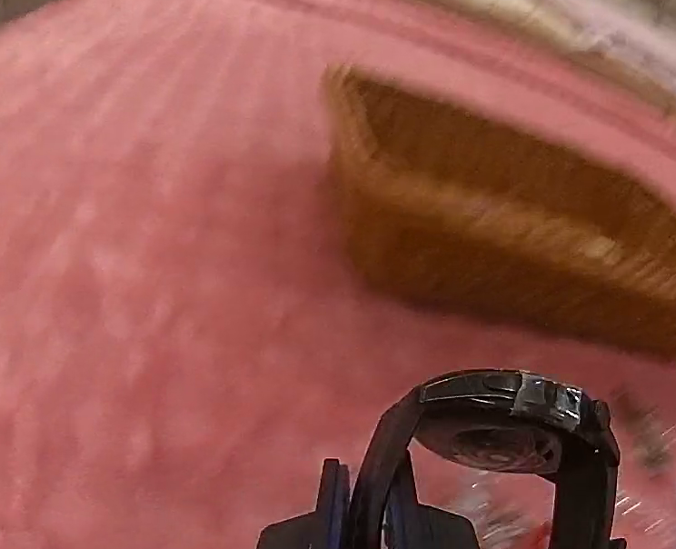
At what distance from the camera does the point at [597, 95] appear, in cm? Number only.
107.9
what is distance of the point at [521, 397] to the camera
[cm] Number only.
10.6
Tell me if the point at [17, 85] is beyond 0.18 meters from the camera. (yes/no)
yes
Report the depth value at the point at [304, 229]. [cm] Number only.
29.4
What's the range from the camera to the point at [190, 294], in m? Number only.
0.227
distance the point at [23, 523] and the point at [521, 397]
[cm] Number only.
13.7
